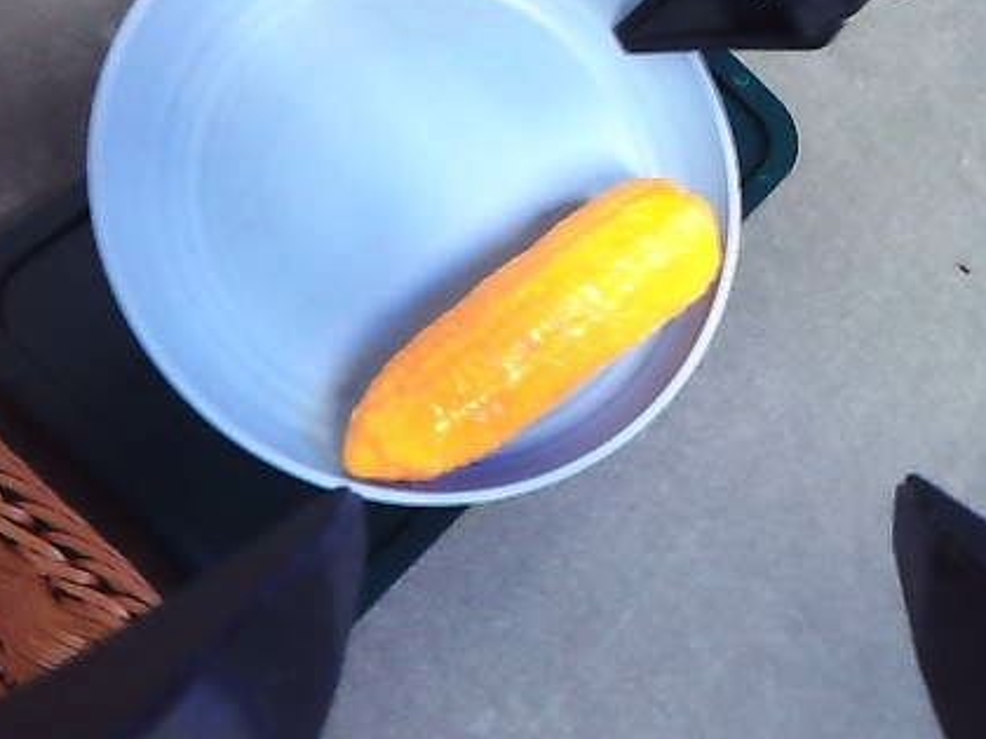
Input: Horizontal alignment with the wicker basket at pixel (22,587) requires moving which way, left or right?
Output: left
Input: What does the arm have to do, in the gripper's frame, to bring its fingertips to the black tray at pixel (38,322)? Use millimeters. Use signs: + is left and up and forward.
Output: [186, -66, 201]
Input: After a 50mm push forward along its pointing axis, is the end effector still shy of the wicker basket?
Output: yep
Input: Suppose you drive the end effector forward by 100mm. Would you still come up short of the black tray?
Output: yep
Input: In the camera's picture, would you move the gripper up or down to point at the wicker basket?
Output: down
